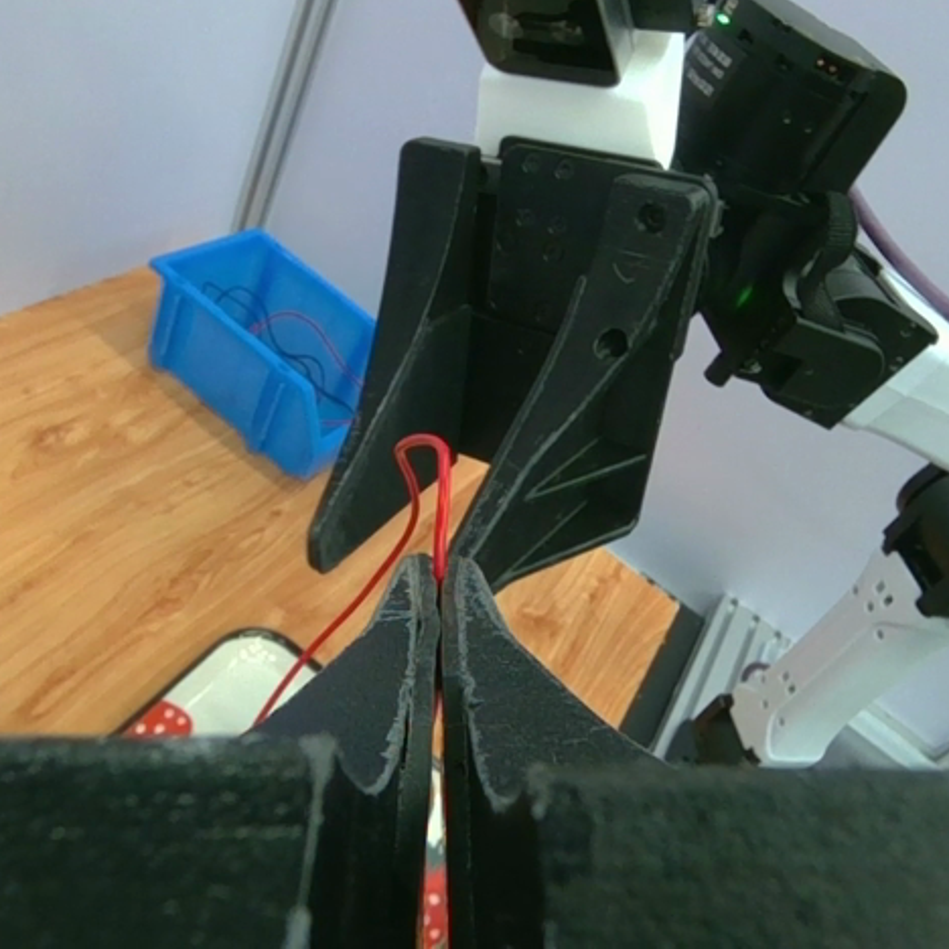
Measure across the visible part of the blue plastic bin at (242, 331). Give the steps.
Physical size ≈ 18.0 cm
Opposite edges: (208, 404), (312, 272)
Apparent size = √((312 − 208)² + (404 − 272)²) = 168 px
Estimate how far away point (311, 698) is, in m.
0.086
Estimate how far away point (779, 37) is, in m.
0.262
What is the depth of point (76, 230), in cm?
86.3
